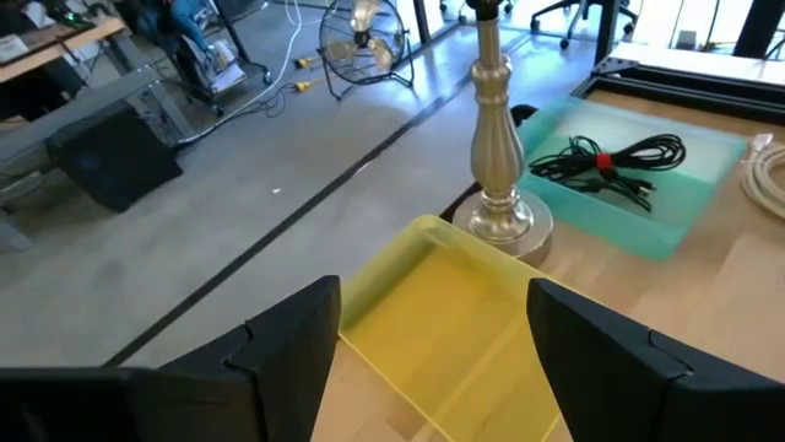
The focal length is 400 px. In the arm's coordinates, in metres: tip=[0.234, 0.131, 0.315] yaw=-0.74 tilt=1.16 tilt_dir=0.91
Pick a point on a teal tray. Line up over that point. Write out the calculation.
Teal tray: at (604, 214)
Going straight down, the gripper lands: below the image
Offset right in the image ≈ 0.191 m
Offset up in the image ≈ 0.284 m
Image right, in the arm's axes = (cos(yaw), sin(yaw)) = (cos(-0.74), sin(-0.74)) = (0.738, -0.674)
Image up, in the arm's axes = (-sin(yaw), cos(yaw)) = (0.674, 0.738)
Move = offset right × image right + offset up × image up = 0.191 × (0.738, -0.674) + 0.284 × (0.674, 0.738) = (0.332, 0.081) m
Target = tip + move = (0.234, 0.131) + (0.332, 0.081) = (0.566, 0.212) m
Length of the move = √(0.332² + 0.081²) = 0.342 m
Already lined up (within 0.02 m)? 0.342 ≥ 0.02, so no
